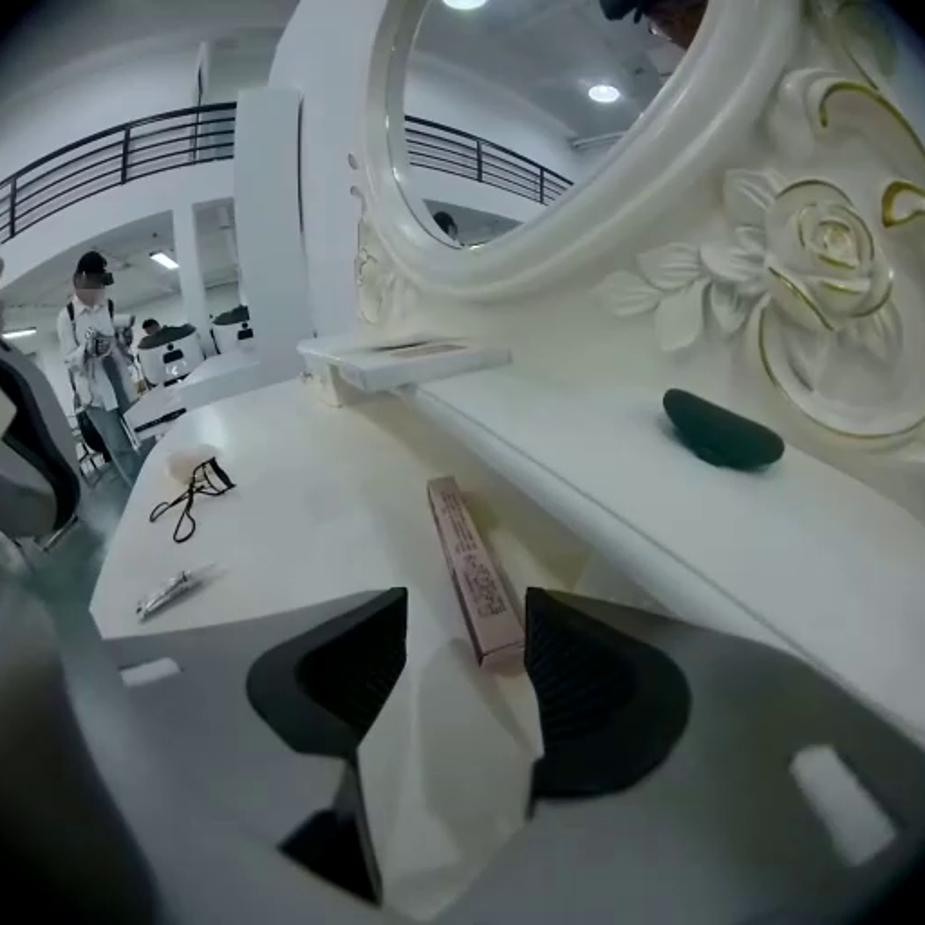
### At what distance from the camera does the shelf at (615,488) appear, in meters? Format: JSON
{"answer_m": 0.077}

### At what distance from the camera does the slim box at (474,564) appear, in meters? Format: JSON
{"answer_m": 0.136}

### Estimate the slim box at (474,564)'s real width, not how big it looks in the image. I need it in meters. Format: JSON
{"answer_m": 0.023}

